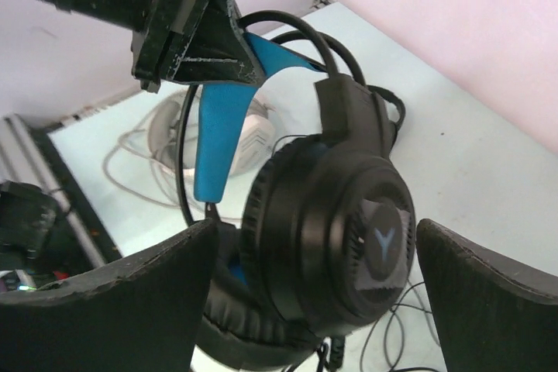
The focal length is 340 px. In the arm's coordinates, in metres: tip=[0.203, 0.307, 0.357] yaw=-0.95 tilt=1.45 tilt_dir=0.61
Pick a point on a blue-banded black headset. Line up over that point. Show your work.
Blue-banded black headset: pixel (311, 275)
Spot straight below the gripper: (315, 226)
Gap right in the picture ≈ -0.002 m
Gap up in the picture ≈ -0.024 m
Picture right, in the arm's axes = (cos(yaw), sin(yaw)) = (cos(-0.95), sin(-0.95)) = (0.582, -0.813)
Picture up, in the arm's axes = (-sin(yaw), cos(yaw)) = (0.813, 0.582)
Move = gap right × picture right + gap up × picture up = -0.002 × (0.582, -0.813) + (-0.024) × (0.813, 0.582) = (-0.021, -0.012) m
Target = tip + move = (0.203, 0.307) + (-0.021, -0.012) = (0.182, 0.295) m
Length of the move = √((-0.021)² + (-0.012)²) = 0.024 m
Already lined up (within 0.02 m)? 0.024 ≥ 0.02, so no
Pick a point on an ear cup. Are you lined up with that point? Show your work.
Ear cup: pixel (242, 341)
Spot straight below the gripper: (315, 226)
Gap right in the picture ≈ -0.031 m
Gap up in the picture ≈ -0.044 m
Picture right, in the arm's axes = (cos(yaw), sin(yaw)) = (cos(-0.95), sin(-0.95)) = (0.582, -0.813)
Picture up, in the arm's axes = (-sin(yaw), cos(yaw)) = (0.813, 0.582)
Move = gap right × picture right + gap up × picture up = -0.031 × (0.582, -0.813) + (-0.044) × (0.813, 0.582) = (-0.054, 0.000) m
Target = tip + move = (0.203, 0.307) + (-0.054, 0.000) = (0.149, 0.307) m
Length of the move = √((-0.054)² + 0.000²) = 0.054 m
Lined up (within 0.02 m)? 0.054 ≥ 0.02, so no
